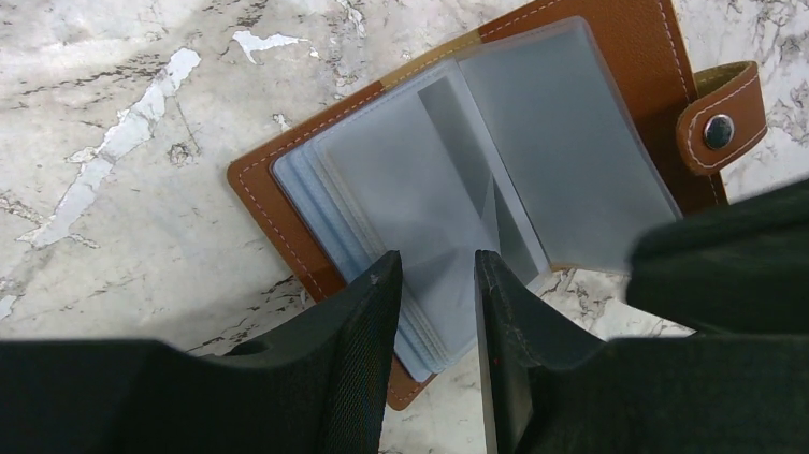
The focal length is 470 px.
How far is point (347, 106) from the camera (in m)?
0.147
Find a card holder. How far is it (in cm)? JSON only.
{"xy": [593, 115], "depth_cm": 12.4}
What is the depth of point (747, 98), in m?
0.129
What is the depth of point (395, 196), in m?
0.152
